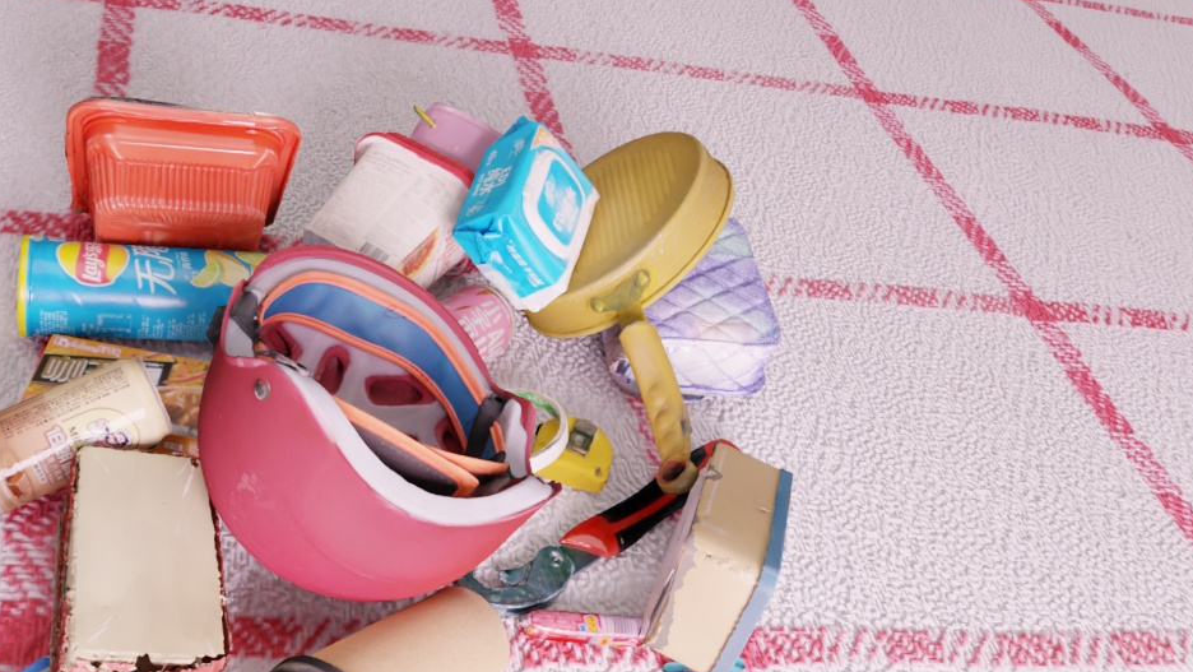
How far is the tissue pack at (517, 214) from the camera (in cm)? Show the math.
Edge pixels: (557, 139), (497, 289)
Real size across the view ≈ 12.3 cm
Apparent size = sqrt((557 - 497)^2 + (289 - 139)^2) = 162 px
Focal length ≈ 1170 px
Depth = focal length * real size / apparent size = 1170 * 12.3 / 162 = 88.8 cm
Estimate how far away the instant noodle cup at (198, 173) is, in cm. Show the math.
Edge pixels: (64, 149), (291, 173)
Real size across the view ≈ 17.0 cm
Apparent size = sqrt((291 - 64)^2 + (173 - 149)^2) = 228 px
Depth = focal length * real size / apparent size = 1170 * 17.0 / 228 = 87.2 cm
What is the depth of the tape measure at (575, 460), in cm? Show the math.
Edge pixels: (535, 446), (612, 446)
Real size across the view ≈ 5.6 cm
Apparent size = 612 - 535 = 77 px
Depth = focal length * real size / apparent size = 1170 * 5.6 / 77 = 85.1 cm
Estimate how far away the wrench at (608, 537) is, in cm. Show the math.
Edge pixels: (461, 586), (728, 441)
Real size across the view ≈ 21.1 cm
Apparent size = sqrt((728 - 461)^2 + (586 - 441)^2) = 304 px
Depth = focal length * real size / apparent size = 1170 * 21.1 / 304 = 81.2 cm
